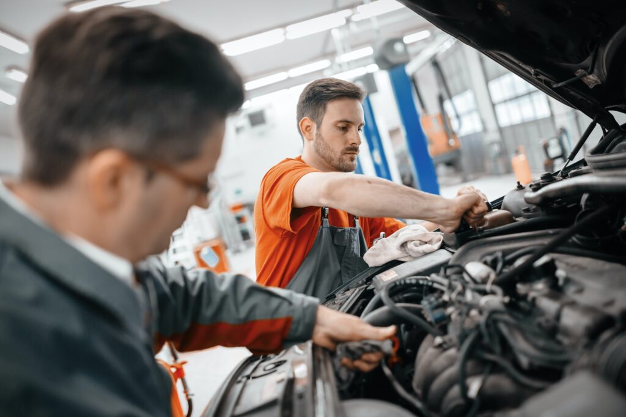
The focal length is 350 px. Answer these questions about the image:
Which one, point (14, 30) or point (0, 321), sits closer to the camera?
point (0, 321)

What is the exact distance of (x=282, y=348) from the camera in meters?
0.89

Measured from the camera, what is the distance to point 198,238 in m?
6.42

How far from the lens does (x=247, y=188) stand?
10.5 metres

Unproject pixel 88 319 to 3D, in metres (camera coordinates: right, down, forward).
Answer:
(-0.32, 0.16, 0.50)

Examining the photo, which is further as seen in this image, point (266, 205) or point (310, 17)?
point (310, 17)

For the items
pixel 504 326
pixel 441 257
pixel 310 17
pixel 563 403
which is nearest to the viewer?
pixel 563 403

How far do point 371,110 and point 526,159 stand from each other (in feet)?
9.06

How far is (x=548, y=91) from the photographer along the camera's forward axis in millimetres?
1269

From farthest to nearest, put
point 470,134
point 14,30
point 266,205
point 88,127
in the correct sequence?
point 470,134 > point 14,30 > point 266,205 > point 88,127

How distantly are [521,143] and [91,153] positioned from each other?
26.7 ft

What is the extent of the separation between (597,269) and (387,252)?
25.8 inches

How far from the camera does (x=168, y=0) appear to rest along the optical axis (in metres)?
4.17

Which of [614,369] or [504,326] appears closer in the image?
[614,369]

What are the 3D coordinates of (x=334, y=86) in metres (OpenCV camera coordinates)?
(0.10, -0.58, 1.66)

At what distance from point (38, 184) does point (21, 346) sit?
25 cm

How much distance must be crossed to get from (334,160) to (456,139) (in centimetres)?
776

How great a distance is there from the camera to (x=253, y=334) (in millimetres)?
882

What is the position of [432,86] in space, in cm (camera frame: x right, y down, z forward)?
(368, -375, 1066)

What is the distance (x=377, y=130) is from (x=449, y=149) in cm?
411

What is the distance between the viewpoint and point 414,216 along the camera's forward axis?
1198 mm

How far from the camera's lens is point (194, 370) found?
10.3 ft

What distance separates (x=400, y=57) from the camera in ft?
12.1
